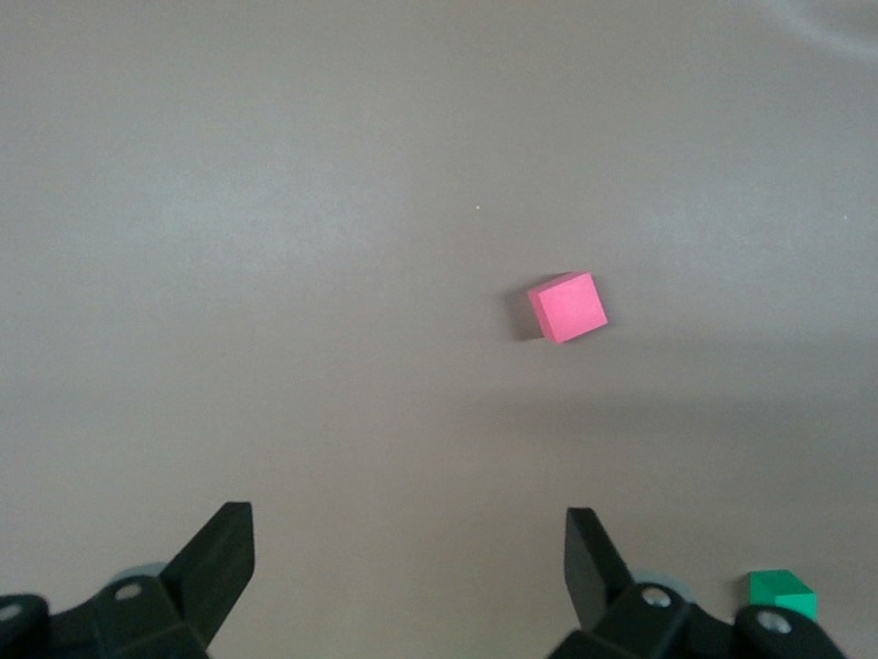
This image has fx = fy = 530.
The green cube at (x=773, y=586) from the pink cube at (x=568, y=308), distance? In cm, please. 43.9 cm
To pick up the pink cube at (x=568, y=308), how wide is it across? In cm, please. 6.7 cm
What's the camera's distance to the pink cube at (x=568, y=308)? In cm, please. 56.6 cm
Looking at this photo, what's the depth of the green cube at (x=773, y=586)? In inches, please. 25.4 in
